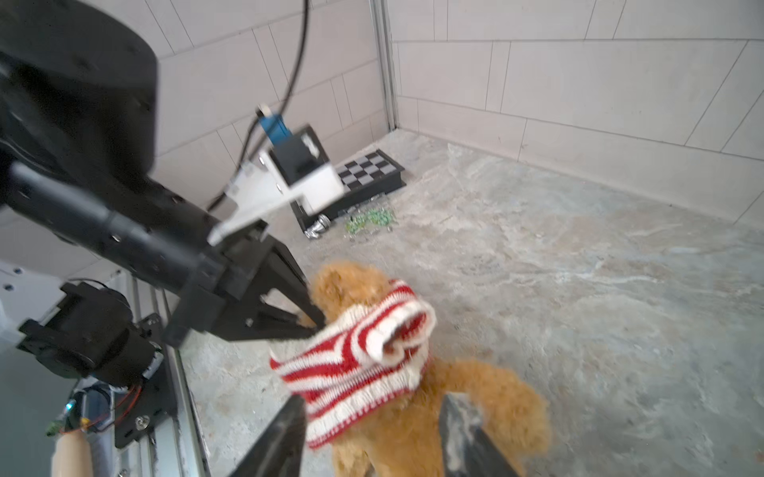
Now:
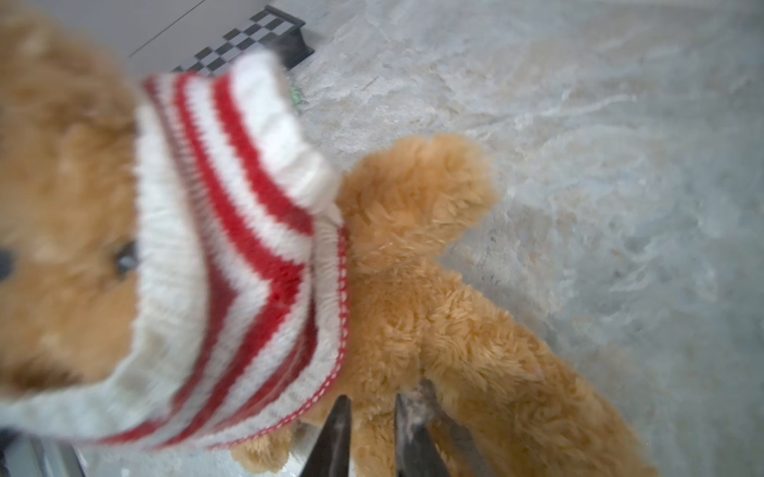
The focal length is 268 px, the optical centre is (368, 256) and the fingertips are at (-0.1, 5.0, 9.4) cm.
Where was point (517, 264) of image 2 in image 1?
[548, 391]
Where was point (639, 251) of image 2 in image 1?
[649, 407]
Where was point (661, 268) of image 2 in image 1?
[667, 426]
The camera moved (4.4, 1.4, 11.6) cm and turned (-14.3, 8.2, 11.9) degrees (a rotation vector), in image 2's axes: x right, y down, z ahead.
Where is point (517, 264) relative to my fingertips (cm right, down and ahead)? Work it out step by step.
Same point in image 1: (548, 391)
Lens distortion: small
Corrected for the turn = (548, 391) rotated by (14.3, -8.2, -11.9) degrees = (501, 279)
Shift in x = 501 - 517 = -16 px
Pixels from centre = 501 - 368 = 133 px
Depth = (focal length * move right - pixels from centre * move ahead) / shift = (268 * 4.4 - 133 * 11.6) / (-16) = (1179.2 - 1542.8) / (-16) = -363.6 / (-16) = 22.7 cm
Right of the camera = (x - centre x) * depth / focal length = (517 - 368) * 22.7 / 268 = 12.6 cm
Down from the camera = (y - centre y) * depth / focal length = (264 - 256) * 22.7 / 268 = 0.7 cm
From the fingertips = (right, down, depth) - fingertips = (12.6, 0.7, 22.7) - (-0.1, 5.0, 9.4) = (12.7, -4.3, 13.3) cm
Between the fingers? no
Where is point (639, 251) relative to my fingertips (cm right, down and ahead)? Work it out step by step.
Same point in image 1: (649, 407)
Lens distortion: small
Corrected for the turn = (649, 407) rotated by (14.3, -8.2, -11.9) degrees = (577, 272)
Shift in x = 577 - 639 = -62 px
Pixels from centre = 577 - 368 = 209 px
Depth = (focal length * move right - pixels from centre * move ahead) / shift = (268 * 4.4 - 209 * 11.6) / (-62) = (1179.2 - 2424.4) / (-62) = -1245.2 / (-62) = 20.1 cm
Right of the camera = (x - centre x) * depth / focal length = (639 - 368) * 20.1 / 268 = 20.3 cm
Down from the camera = (y - centre y) * depth / focal length = (251 - 256) * 20.1 / 268 = -0.4 cm
From the fingertips = (right, down, depth) - fingertips = (20.3, -0.4, 20.1) - (-0.1, 5.0, 9.4) = (20.4, -5.4, 10.7) cm
Between the fingers? no
